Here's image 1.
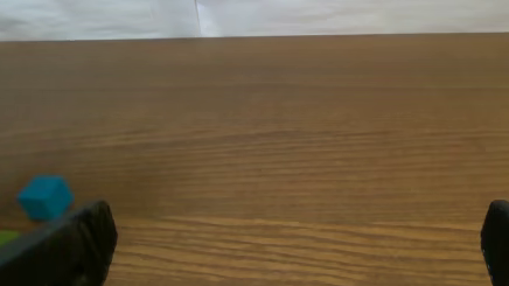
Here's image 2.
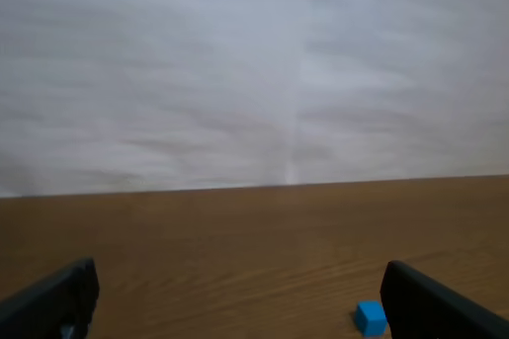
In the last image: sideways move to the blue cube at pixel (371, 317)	Right 14.3 cm.
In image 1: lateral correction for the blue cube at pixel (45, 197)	Left.
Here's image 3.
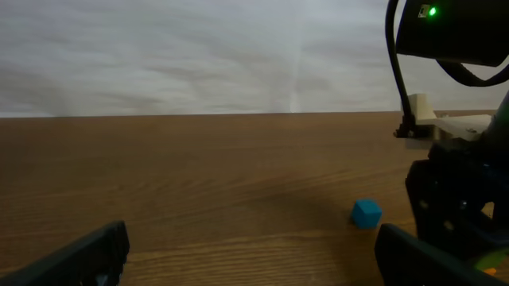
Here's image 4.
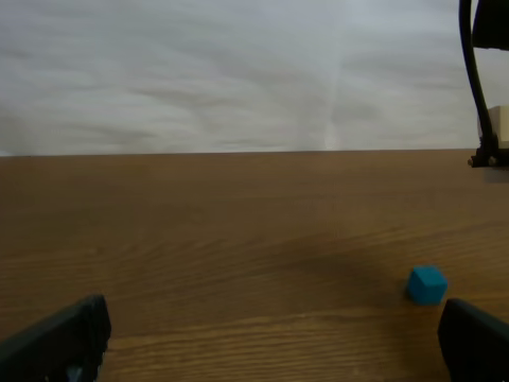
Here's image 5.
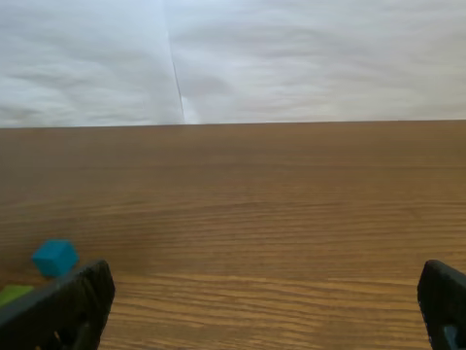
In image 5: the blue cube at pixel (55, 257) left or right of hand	Left.
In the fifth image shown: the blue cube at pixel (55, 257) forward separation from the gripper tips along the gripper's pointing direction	16.7 cm.
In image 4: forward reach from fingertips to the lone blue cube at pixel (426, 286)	19.4 cm.
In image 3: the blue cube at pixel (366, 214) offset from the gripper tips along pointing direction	19.4 cm.
